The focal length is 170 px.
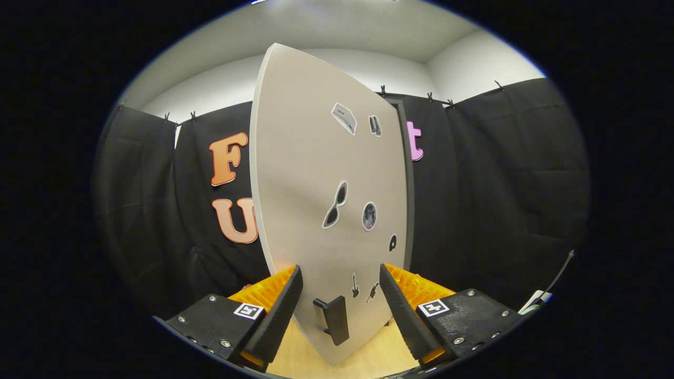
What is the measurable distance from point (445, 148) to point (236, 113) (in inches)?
48.87

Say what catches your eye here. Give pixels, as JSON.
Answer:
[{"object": "shoe cabinet door", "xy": [310, 173]}]

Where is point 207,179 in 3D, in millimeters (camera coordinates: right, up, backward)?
(-688, 97, -684)

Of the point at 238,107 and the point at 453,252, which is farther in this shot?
the point at 453,252

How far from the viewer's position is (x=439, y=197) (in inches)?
36.91

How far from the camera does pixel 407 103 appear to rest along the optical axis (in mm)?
883

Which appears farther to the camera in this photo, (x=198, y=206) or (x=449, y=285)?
(x=449, y=285)

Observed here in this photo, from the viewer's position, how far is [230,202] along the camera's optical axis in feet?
2.318

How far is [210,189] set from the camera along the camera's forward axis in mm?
690

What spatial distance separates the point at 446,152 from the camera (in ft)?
3.013

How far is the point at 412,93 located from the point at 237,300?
4.750 ft

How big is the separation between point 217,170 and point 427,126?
1220 millimetres

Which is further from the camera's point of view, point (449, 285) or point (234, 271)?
point (449, 285)

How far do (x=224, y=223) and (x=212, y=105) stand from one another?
41.59 inches

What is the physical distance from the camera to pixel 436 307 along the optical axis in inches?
2.48

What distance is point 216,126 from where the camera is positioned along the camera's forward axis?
0.665 meters

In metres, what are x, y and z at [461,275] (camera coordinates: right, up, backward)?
(0.875, -0.660, -0.904)

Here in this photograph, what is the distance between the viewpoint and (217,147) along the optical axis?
67.4 centimetres
